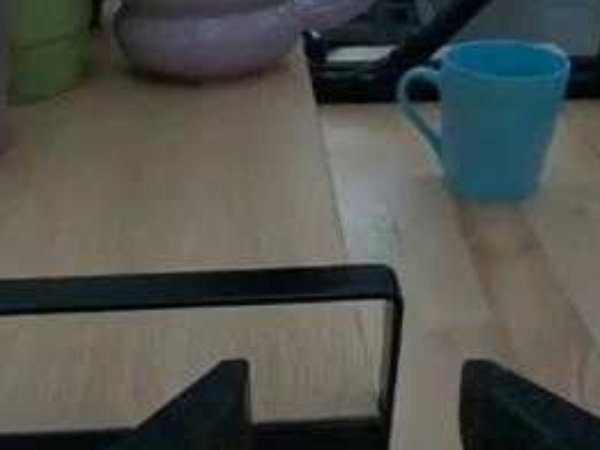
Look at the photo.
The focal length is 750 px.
Prompt: Please report the distance between the lens and the blue mug near (493, 113). Roughly is fine.
Response: 20 inches

Prompt: Which is the more faraway one, the spot at (33, 412) or the spot at (345, 86)?
Response: the spot at (345, 86)

Prompt: I'm checking: the spot at (440, 304) further than 8.9 inches from the camera? Yes or no?
Response: yes

Prompt: How much further away from here is the spot at (348, 79) than the spot at (559, 368)? Roughly is fine.
Response: 14 inches

Prompt: How far into the scene is the spot at (58, 53), counting from the camera? Roughly is fine.
Response: 13 inches

Prompt: How far back from the lens is the spot at (3, 28)? Roughly is fine.
Response: 10 inches

Prompt: how far between the spot at (348, 79) and the blue mug near (493, 113)
Roughly is fine.
Response: 10 inches

